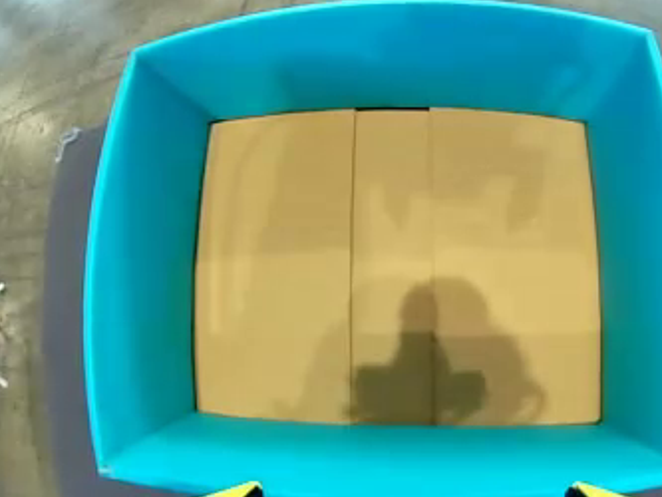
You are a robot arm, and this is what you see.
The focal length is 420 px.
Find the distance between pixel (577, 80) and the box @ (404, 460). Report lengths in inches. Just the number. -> 12.2
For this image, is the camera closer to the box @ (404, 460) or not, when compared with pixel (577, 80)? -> Yes.
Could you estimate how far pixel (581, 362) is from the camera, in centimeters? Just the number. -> 29.2
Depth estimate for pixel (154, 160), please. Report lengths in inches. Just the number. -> 12.3
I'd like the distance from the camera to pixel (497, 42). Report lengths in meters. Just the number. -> 0.257
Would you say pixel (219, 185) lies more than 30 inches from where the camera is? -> No.
